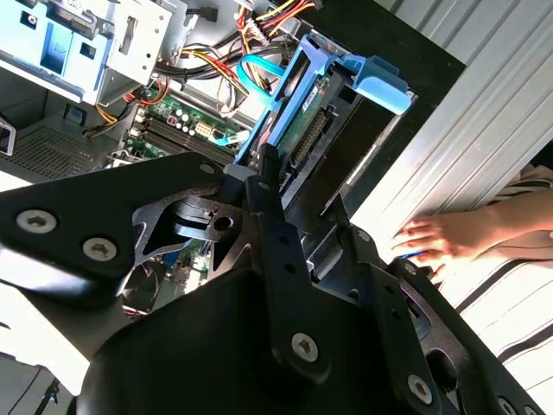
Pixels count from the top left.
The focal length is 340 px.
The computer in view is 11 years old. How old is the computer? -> 11 years old
how far away is the point @ (297, 108) from the camera in this shot -> 6.2 inches.
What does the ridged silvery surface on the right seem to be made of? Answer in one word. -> Metal
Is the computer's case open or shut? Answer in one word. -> Open
How far apart, point to point, are point (358, 304) and point (344, 392)? -> 1.2 inches.
Distance of point (153, 276) relative to the point @ (297, 108)? -> 15.7 inches.
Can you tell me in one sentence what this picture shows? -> A black robotic gripper reaches over an opened computer with colourful cables and blue plastic parts, while a person's hand rests on a ridged metallic surface at the right.
